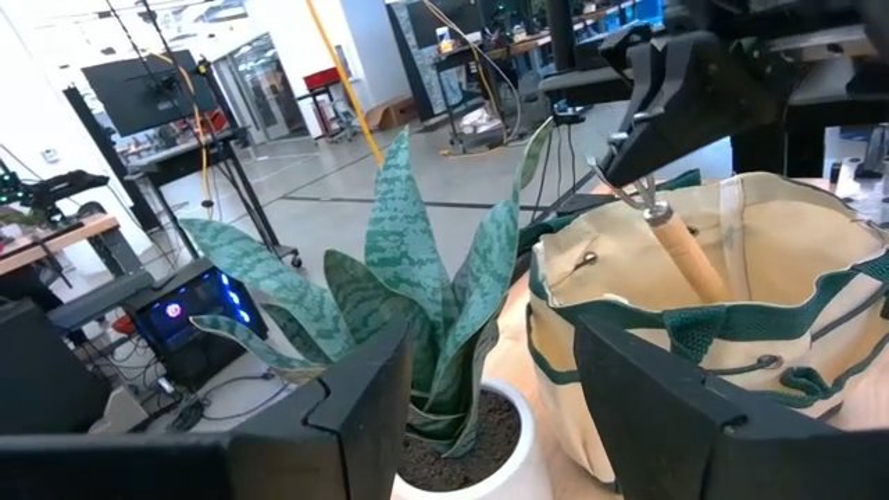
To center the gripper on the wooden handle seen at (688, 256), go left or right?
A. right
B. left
A. right

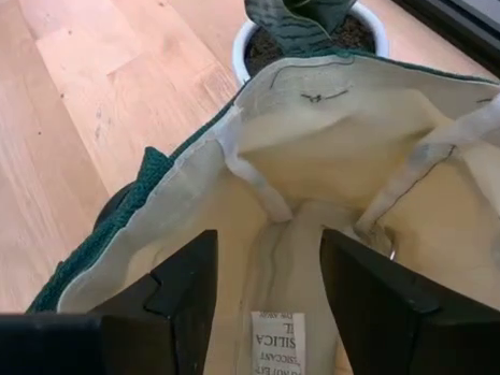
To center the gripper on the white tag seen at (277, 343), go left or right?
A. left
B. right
B. right

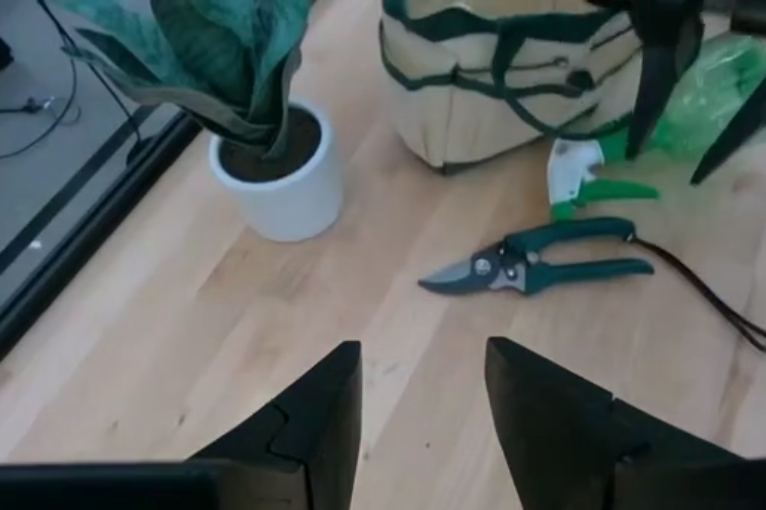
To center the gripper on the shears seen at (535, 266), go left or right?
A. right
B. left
A. right

